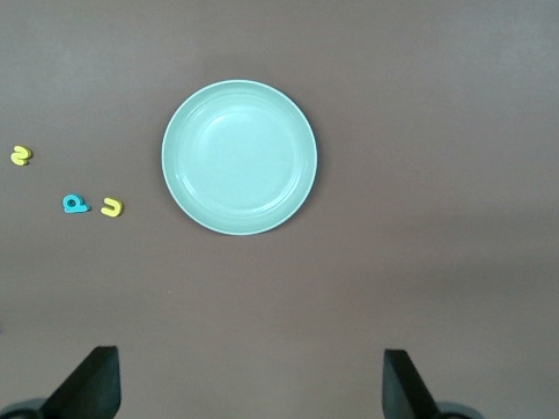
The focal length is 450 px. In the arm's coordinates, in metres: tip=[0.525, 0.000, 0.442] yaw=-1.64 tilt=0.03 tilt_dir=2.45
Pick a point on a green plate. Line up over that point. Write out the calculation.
Green plate: at (241, 159)
Going straight down, the gripper lands at: (280, 193)
Gap right in the picture ≈ -0.050 m
Gap up in the picture ≈ 0.047 m
Picture right, in the arm's axes = (cos(yaw), sin(yaw)) = (cos(-1.64), sin(-1.64)) = (-0.069, -0.998)
Picture up, in the arm's axes = (-sin(yaw), cos(yaw)) = (0.998, -0.069)
Move = gap right × picture right + gap up × picture up = -0.050 × (-0.069, -0.998) + 0.047 × (0.998, -0.069) = (0.050, 0.047) m
New position = tip + move = (0.525, 0.000) + (0.050, 0.047) = (0.575, 0.047) m
Distance to move = √(0.050² + 0.047²) = 0.069 m
Lined up to begin with (within 0.02 m)? 0.069 ≥ 0.02, so no
